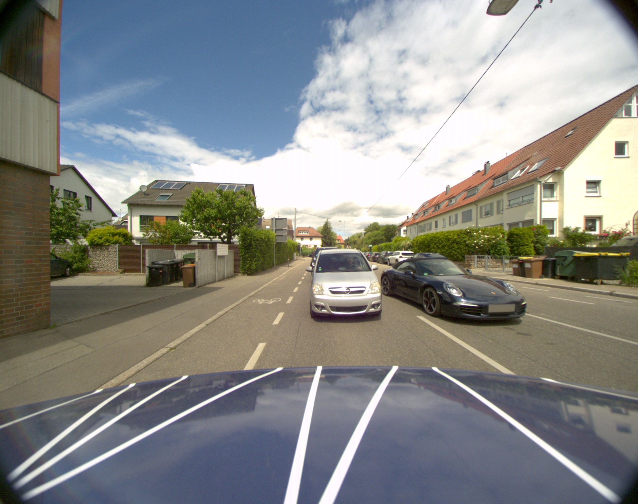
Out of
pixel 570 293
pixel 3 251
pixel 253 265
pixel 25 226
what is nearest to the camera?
pixel 3 251

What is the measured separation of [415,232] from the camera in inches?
1956

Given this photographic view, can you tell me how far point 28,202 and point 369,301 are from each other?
263 inches

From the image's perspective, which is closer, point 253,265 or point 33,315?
point 33,315

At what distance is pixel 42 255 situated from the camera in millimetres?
4236

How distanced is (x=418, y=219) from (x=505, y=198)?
2621cm

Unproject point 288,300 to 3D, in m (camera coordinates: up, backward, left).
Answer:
(-1.59, -7.84, 1.11)

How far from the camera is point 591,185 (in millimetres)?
17658

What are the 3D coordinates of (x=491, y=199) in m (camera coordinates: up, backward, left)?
(6.28, -25.70, -19.64)

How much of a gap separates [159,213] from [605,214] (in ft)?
132

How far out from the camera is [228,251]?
46.3 feet

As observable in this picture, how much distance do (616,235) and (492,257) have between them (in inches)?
426

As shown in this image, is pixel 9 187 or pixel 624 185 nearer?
pixel 9 187

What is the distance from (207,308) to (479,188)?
34.1 metres

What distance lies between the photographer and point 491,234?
17.2 m

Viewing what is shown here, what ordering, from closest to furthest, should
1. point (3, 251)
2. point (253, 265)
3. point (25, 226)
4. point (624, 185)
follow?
1. point (3, 251)
2. point (25, 226)
3. point (253, 265)
4. point (624, 185)

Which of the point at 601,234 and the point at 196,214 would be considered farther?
the point at 601,234

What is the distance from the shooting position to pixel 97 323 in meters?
5.26

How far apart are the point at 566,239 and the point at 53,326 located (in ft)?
92.6

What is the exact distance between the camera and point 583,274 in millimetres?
9650

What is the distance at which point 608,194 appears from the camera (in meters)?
17.4

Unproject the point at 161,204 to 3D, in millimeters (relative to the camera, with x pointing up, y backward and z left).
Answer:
(5382, -24019, 17055)

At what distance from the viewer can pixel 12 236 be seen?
3.86 m
